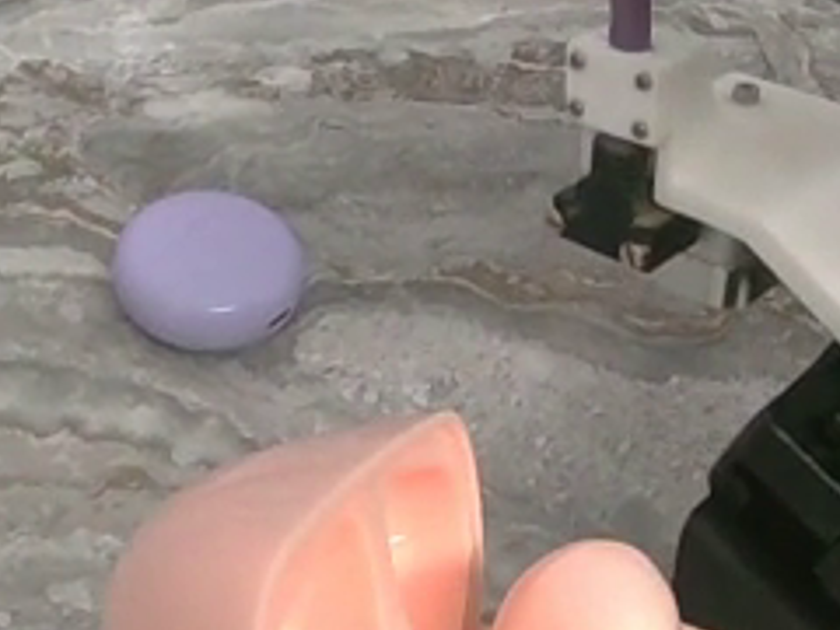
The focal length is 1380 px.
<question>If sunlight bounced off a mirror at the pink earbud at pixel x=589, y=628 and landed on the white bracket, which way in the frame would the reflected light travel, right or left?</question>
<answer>right</answer>
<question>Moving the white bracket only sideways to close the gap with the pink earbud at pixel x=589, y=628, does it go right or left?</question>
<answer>left</answer>
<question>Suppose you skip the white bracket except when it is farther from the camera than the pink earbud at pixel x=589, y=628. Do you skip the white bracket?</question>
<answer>no</answer>
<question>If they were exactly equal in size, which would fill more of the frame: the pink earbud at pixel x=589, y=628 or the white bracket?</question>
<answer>the pink earbud</answer>
